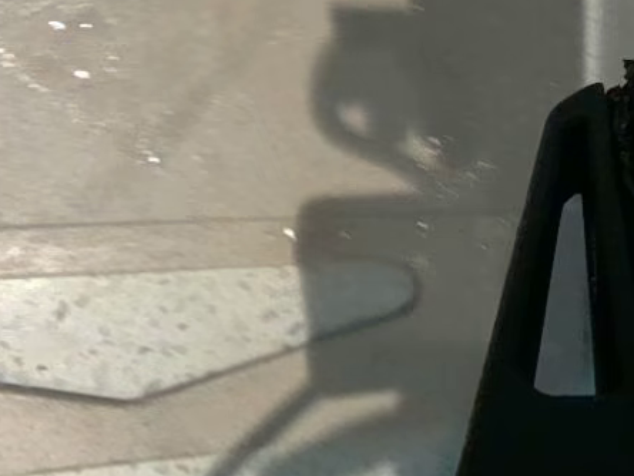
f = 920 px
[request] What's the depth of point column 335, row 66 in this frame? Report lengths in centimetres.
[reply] 26.6 cm
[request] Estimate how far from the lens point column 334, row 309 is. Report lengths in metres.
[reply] 0.278 m
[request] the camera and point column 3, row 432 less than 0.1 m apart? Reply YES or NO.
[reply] NO
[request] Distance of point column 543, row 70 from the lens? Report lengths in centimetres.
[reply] 27.3 cm
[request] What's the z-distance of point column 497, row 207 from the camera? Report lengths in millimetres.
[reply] 277 mm
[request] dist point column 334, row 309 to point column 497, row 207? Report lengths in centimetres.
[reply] 5.7 cm
